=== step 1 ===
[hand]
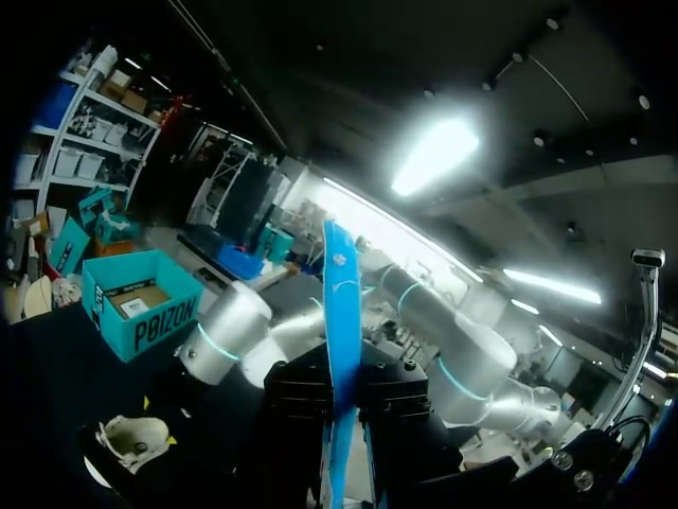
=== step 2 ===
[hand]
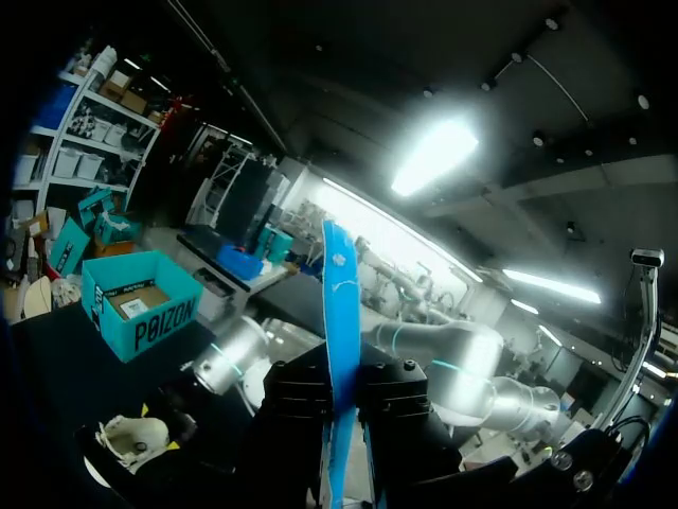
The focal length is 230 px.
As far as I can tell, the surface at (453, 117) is two hundred centimetres from the camera.
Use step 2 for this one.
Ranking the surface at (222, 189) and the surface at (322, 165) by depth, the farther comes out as the surface at (322, 165).
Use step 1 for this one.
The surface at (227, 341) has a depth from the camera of thirty-two centimetres.
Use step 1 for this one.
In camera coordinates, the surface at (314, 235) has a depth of six hundred four centimetres.
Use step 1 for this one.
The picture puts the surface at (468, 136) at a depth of one hundred fifty-nine centimetres.
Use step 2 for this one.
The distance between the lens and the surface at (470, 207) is three hundred forty-three centimetres.
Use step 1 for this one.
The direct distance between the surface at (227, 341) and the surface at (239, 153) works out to four hundred forty-three centimetres.
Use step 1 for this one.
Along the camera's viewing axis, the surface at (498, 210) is three hundred five centimetres out.
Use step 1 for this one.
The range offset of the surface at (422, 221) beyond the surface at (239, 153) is one hundred eighty-two centimetres.
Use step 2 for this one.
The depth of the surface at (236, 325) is forty-six centimetres.
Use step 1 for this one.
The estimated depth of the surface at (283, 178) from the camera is one hundred eighty-seven centimetres.
